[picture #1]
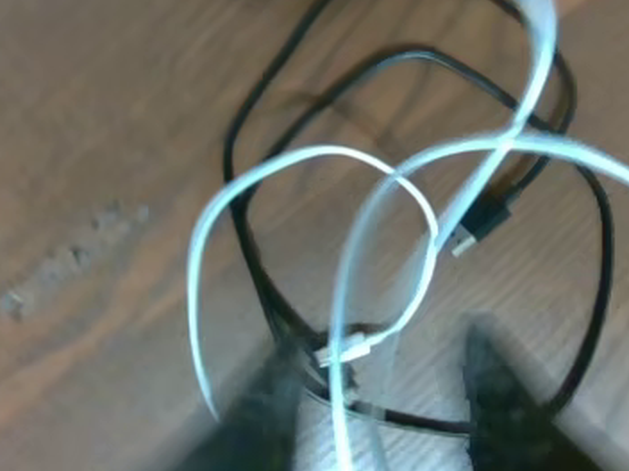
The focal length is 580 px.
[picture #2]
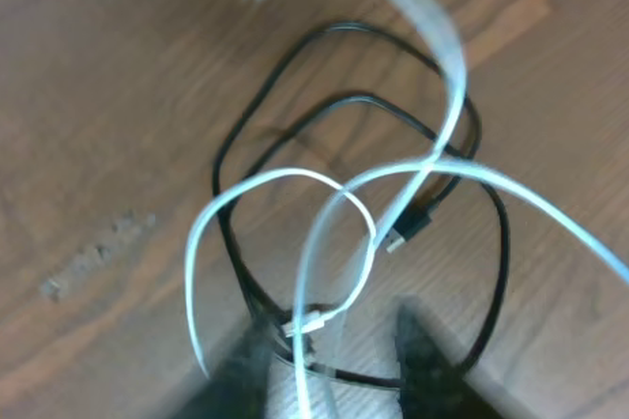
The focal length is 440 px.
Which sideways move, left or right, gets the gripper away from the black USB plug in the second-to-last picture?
Left.
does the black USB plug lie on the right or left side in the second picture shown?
Right.
